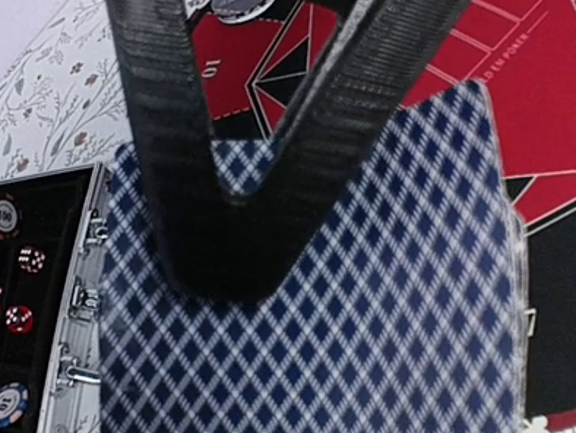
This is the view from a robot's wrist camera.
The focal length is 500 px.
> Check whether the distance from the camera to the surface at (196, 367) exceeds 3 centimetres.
Yes.
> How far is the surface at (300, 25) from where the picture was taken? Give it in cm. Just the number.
37.5
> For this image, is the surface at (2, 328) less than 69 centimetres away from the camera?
Yes.
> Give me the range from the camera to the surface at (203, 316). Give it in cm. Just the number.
6.7
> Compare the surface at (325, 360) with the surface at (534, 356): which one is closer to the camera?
surface at (325, 360)
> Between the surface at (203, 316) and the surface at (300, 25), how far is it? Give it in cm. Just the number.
35.0
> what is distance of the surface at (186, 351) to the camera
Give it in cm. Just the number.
6.6
